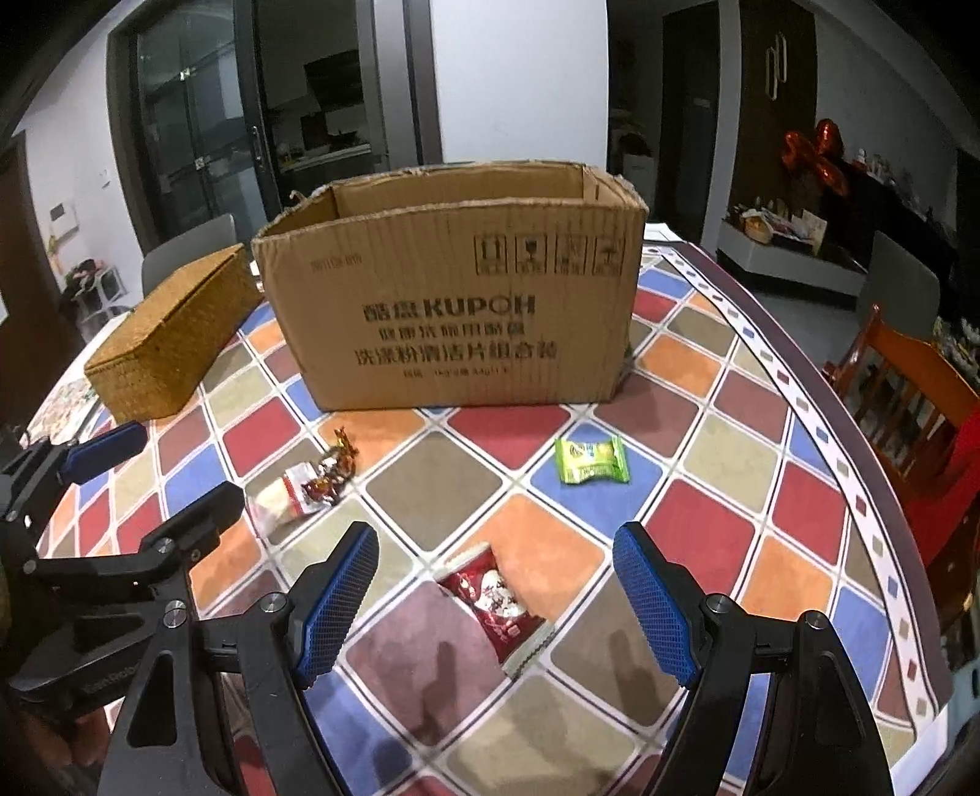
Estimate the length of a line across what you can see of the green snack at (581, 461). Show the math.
Real size ~ 4.5 cm
Edges: (556, 463), (626, 459)
Size in pixels = sqrt((626 - 556)**2 + (463 - 459)**2) = 70 px
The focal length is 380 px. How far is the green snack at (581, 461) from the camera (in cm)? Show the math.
Depth = focal length * real size / size in pixels = 380 * 4.5 / 70 = 24.4 cm
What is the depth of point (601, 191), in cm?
24.0
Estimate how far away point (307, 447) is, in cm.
26.0
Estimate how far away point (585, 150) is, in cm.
106.9
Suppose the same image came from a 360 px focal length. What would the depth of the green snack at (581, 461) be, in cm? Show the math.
Depth = focal length * real size / size in pixels = 360 * 4.5 / 70 = 23.1 cm
